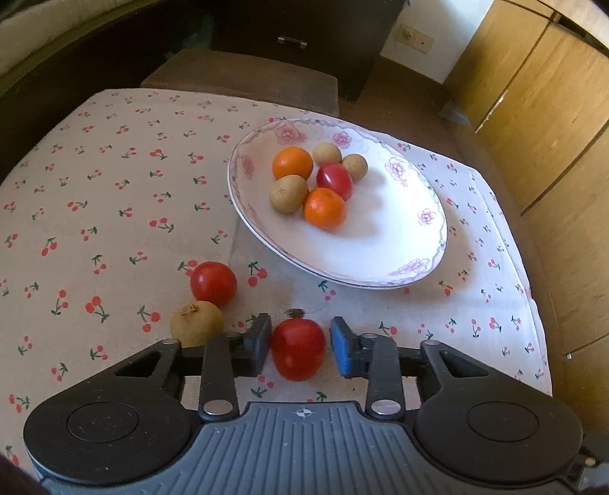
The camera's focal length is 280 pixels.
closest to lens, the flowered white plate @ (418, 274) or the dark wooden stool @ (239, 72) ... The flowered white plate
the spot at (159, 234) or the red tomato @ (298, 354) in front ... The red tomato @ (298, 354)
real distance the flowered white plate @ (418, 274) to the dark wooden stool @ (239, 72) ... 364 mm
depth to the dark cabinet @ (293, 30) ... 667 mm
